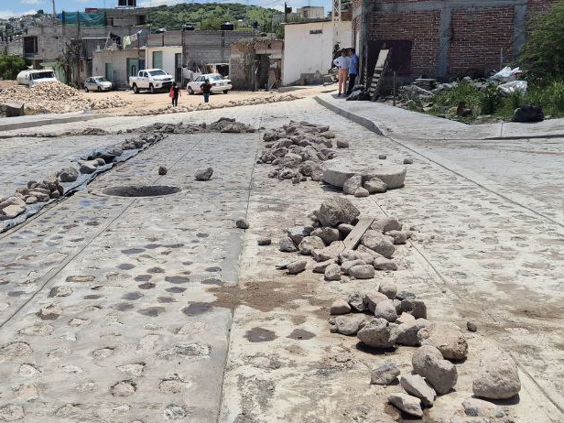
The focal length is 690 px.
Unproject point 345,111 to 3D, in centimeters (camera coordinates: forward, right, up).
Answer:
(2064, 179, 295)

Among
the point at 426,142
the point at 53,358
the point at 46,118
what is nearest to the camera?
the point at 53,358

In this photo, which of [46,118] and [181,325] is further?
[46,118]

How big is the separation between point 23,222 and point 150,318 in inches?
120

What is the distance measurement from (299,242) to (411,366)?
2.16 m

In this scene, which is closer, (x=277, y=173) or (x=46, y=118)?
(x=277, y=173)

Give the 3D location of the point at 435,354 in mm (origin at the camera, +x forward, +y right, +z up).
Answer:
(3006, 618, -592)

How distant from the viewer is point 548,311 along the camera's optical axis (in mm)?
3996

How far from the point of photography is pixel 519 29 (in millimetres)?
26419

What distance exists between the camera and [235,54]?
161 feet

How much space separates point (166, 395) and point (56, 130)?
18446 mm

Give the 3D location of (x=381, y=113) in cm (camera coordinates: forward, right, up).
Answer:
(1870, 253, 258)

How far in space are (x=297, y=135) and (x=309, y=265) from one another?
8.10m

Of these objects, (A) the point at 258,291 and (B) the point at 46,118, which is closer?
(A) the point at 258,291

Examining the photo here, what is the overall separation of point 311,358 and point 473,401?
32.7 inches

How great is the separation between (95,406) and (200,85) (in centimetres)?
4151

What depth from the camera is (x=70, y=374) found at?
9.94 feet

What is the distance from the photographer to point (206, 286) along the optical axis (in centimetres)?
437

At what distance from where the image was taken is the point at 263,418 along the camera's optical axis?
274 centimetres

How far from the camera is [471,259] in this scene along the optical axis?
16.6ft

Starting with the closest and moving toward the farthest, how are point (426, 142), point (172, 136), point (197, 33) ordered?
point (426, 142)
point (172, 136)
point (197, 33)

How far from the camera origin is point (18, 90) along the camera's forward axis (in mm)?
38656

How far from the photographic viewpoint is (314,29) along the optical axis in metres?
44.9
